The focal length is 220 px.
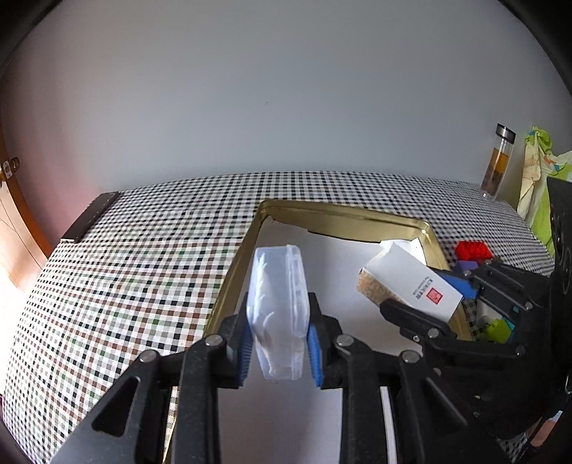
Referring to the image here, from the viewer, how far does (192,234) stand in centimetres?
25.5

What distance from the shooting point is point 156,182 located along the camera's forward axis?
15.75 inches

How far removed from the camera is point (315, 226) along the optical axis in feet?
0.813

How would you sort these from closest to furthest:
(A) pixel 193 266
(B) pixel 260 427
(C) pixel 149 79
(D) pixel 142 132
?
(B) pixel 260 427 → (A) pixel 193 266 → (C) pixel 149 79 → (D) pixel 142 132

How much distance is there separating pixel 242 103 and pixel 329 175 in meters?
0.211

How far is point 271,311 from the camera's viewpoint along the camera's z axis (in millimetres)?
87

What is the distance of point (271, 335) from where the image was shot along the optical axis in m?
0.088

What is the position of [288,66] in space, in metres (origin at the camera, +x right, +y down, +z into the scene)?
(0.015, -0.311, 0.291)

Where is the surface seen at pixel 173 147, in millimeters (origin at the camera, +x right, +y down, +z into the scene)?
(-220, -200, 383)

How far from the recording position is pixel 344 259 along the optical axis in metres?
0.217

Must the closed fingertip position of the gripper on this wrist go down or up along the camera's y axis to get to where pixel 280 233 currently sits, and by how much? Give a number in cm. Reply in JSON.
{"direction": "up", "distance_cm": 4.6}

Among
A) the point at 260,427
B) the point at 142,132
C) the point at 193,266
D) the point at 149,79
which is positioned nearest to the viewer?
the point at 260,427

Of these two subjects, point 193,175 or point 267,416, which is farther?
point 193,175

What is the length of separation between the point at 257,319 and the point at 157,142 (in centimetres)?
45.0

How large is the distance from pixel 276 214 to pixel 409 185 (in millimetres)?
307

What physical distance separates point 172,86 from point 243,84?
0.462ft

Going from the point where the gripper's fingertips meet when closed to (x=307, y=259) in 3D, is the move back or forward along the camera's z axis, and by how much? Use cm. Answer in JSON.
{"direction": "forward", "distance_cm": 8.4}

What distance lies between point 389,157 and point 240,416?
19.60 inches

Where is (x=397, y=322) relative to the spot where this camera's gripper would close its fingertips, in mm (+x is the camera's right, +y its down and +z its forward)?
(85, 22, 3)

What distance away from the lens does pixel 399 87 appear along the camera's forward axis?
29.8cm

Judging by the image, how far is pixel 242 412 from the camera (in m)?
0.110

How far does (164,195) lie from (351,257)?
0.314m

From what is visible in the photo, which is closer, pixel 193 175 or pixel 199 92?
pixel 199 92

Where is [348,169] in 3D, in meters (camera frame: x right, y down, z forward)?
(0.143, -0.157, 0.425)

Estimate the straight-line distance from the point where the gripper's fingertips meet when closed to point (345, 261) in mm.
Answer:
108

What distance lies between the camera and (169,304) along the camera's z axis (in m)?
0.179

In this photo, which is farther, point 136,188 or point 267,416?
point 136,188
